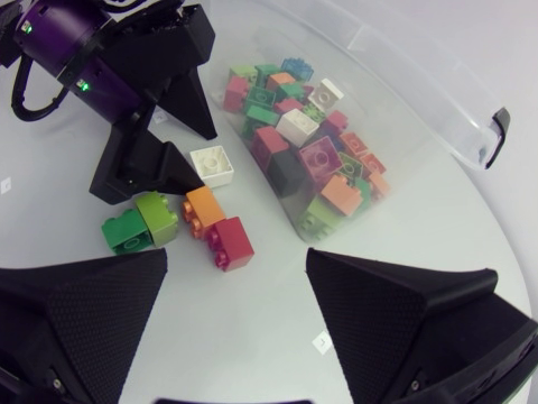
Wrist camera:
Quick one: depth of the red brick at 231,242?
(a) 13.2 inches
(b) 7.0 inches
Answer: (b) 7.0 inches
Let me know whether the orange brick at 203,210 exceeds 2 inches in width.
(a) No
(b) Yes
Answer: (a) No
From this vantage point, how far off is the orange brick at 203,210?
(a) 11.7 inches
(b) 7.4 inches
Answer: (b) 7.4 inches
